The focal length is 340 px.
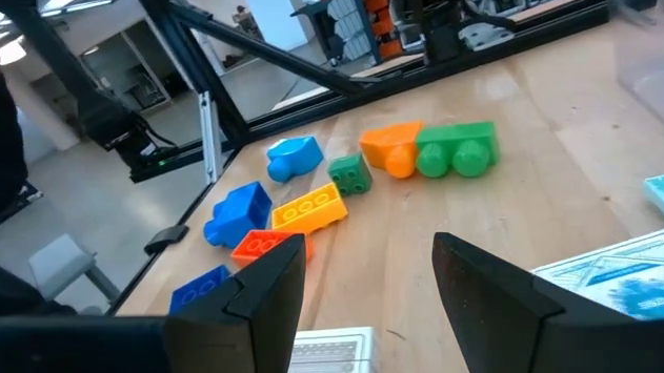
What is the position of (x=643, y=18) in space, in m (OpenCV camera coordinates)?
(0.205, -0.111, 0.221)

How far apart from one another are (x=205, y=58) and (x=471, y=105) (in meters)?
0.397

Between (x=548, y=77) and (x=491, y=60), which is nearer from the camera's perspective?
(x=548, y=77)

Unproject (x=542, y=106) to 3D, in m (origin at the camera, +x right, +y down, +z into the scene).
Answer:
(0.198, -0.075, 0.315)

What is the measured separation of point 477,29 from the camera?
1.530ft

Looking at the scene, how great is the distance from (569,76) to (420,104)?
16.0cm

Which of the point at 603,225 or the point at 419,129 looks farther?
the point at 419,129

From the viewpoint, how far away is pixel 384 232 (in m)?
0.266

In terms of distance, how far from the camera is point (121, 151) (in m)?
0.660

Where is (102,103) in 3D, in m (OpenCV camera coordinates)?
(-0.421, -0.152, 0.624)

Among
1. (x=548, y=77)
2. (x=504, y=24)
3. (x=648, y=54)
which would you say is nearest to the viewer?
(x=648, y=54)

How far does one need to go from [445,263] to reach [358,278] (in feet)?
0.500

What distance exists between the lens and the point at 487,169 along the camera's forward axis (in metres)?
0.275

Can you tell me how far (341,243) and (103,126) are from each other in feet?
1.871

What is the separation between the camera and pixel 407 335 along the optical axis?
18.9cm

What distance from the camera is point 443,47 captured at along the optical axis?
1.502ft

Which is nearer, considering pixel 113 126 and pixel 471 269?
pixel 471 269

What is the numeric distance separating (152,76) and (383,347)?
481.8cm

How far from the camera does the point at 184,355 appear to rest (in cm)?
3.8

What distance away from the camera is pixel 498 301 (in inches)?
2.69

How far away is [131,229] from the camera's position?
2563mm

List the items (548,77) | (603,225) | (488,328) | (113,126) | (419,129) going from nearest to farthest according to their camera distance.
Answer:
(488,328), (603,225), (419,129), (548,77), (113,126)

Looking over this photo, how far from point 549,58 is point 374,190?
27.4 cm
